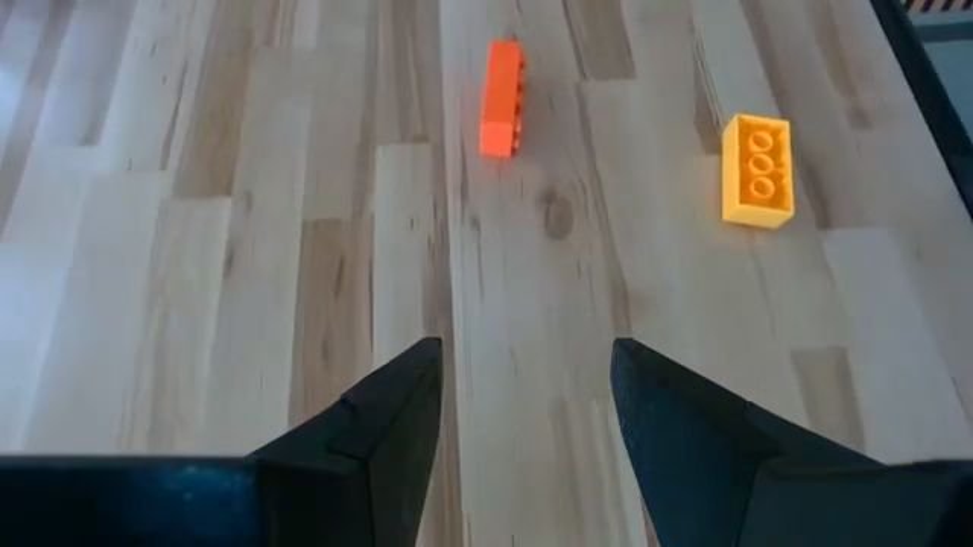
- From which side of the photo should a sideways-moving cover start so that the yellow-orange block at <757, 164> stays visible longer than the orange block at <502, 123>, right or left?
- left
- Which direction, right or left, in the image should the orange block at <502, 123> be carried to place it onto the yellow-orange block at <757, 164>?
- right
